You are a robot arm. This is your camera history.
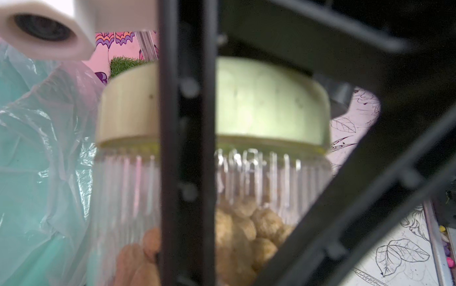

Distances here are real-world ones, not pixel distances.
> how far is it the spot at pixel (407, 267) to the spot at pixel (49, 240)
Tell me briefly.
About 388 millimeters.
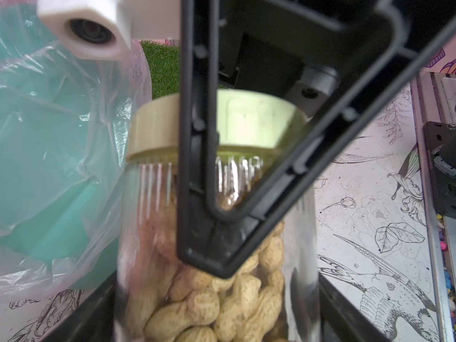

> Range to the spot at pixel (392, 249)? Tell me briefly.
297 millimeters, roughly.
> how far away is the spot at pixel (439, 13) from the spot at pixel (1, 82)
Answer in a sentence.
I get 176 millimeters.
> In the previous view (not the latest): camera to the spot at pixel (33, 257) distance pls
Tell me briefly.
Maybe 144 millimeters.
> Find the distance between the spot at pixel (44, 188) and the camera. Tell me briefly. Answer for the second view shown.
About 124 millimeters.
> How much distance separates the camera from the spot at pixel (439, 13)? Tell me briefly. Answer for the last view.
45 millimeters from the camera.
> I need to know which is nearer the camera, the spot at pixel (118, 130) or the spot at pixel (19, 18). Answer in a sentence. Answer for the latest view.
It looks like the spot at pixel (118, 130) is nearer.
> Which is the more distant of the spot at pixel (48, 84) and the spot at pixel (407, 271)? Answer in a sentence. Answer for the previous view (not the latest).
The spot at pixel (407, 271) is deeper.
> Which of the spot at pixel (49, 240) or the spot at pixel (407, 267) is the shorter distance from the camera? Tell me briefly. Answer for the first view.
Going with the spot at pixel (49, 240).
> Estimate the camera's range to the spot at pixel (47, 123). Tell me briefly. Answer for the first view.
Somewhere near 132 millimeters.
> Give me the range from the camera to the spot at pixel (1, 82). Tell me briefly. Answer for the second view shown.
Somewhere near 102 millimeters.
